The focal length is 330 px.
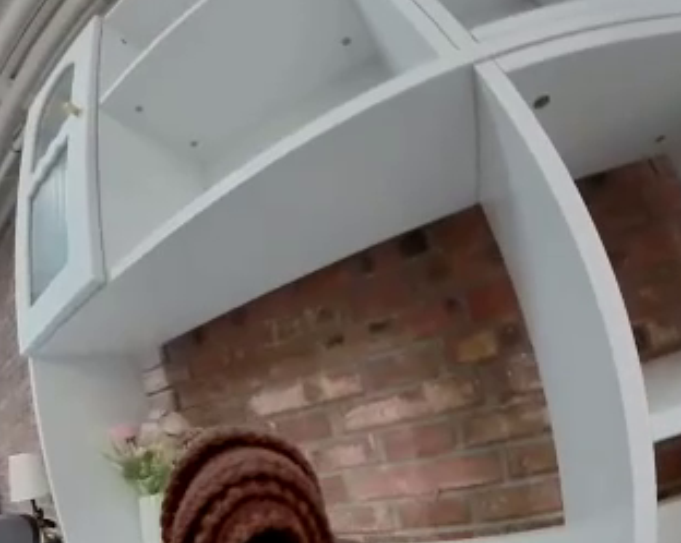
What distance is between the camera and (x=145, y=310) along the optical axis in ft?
1.472

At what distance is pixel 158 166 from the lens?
0.526 m

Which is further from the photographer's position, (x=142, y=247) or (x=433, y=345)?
(x=433, y=345)

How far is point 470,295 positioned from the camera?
496 mm

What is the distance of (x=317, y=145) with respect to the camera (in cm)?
27.8

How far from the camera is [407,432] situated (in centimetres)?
47.3

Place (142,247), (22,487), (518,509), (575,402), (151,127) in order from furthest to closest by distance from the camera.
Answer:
(22,487) → (151,127) → (518,509) → (142,247) → (575,402)

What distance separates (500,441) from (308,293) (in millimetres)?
388

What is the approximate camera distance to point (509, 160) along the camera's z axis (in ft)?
0.861

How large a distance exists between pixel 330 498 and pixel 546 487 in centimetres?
34.7

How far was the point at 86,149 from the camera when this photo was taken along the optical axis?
39.4 cm

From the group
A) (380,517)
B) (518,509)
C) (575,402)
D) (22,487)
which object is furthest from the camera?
(22,487)

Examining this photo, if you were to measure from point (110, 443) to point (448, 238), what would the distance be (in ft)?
2.273

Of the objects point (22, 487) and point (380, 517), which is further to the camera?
point (22, 487)

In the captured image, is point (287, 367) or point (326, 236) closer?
point (326, 236)

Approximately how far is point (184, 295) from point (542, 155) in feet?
1.445

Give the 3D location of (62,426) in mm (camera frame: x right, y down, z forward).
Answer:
(-474, 239, 393)

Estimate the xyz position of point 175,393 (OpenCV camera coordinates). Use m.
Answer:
(-0.371, 0.264, 0.647)

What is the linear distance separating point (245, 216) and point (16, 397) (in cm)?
170.1

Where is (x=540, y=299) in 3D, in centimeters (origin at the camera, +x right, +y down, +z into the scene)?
(18.7, 1.7, 30.3)

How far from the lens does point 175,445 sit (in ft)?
1.559

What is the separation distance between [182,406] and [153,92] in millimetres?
621

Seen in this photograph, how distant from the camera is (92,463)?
16.02 inches
